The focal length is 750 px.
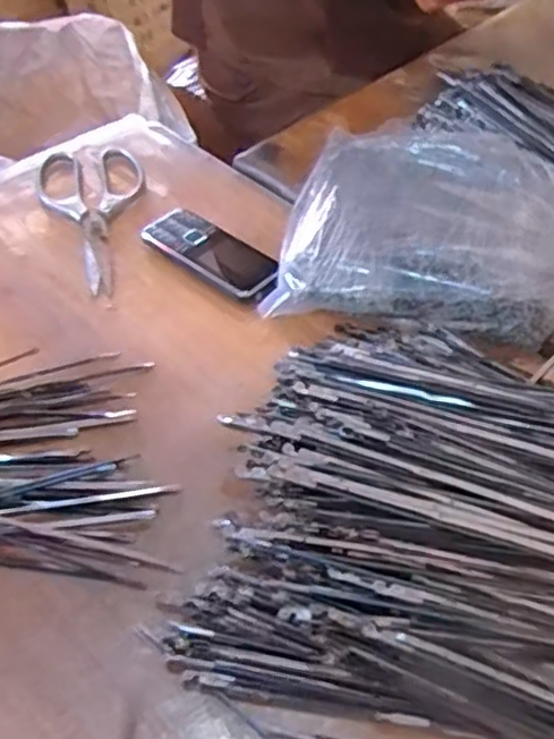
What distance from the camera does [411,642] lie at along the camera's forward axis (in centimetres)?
39.7

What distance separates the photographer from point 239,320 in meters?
0.604

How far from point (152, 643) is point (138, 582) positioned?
0.141ft

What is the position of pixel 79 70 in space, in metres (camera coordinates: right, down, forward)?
(-0.275, -0.417, 1.064)

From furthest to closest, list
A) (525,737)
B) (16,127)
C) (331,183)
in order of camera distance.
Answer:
(16,127)
(331,183)
(525,737)

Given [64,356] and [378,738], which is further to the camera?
[64,356]

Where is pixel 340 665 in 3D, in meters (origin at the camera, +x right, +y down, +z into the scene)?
(0.034, 0.159, 0.404)

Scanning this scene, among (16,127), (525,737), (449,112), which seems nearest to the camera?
(525,737)

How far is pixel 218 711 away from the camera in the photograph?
1.320ft

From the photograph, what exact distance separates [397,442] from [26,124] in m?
0.872

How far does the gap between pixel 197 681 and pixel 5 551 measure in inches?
5.71

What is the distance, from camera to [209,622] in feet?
1.398

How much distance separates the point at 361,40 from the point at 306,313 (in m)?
0.483

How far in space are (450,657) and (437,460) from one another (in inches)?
4.19

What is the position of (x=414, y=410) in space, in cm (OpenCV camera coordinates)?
(8.3, 2.5, 45.3)

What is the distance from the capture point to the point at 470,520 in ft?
1.394

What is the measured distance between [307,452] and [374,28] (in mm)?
660

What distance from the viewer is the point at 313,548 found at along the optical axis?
1.396 ft

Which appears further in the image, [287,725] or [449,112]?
[449,112]

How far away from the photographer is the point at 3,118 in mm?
1074

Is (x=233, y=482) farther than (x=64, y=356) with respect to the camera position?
No

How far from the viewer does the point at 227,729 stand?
39.7cm

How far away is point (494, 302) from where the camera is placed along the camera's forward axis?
1.821 ft
